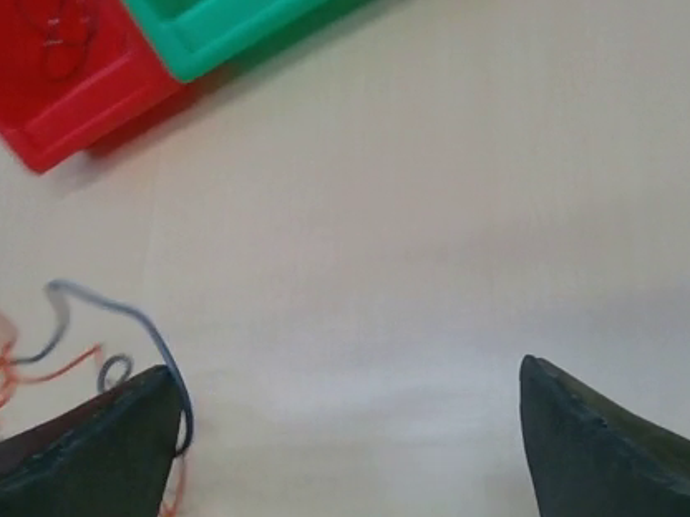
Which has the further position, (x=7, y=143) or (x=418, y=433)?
(x=7, y=143)

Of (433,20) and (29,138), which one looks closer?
(433,20)

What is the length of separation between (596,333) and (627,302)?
0.051 feet

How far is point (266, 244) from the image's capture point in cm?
32.4

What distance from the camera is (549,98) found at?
268 mm

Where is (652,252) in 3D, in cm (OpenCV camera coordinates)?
(10.9, -0.2, 22.8)

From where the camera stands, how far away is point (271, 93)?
35.4cm

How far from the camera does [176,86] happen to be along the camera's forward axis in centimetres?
35.4

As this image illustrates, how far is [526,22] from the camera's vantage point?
28.5cm

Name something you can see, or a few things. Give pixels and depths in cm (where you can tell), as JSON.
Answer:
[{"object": "dark wire", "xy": [136, 314]}, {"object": "red bin", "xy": [37, 123], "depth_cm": 38.1}, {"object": "green bin", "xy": [252, 32], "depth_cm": 33.0}]

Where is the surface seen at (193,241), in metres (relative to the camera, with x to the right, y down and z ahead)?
(-0.080, -0.009, 0.351)

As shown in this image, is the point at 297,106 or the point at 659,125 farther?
the point at 297,106

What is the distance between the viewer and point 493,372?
0.802 feet

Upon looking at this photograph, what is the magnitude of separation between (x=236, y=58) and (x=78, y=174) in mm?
130

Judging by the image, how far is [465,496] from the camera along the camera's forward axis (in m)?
0.235

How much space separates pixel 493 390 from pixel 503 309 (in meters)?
0.031

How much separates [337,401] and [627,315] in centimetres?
12.1

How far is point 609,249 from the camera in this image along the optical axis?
236 millimetres
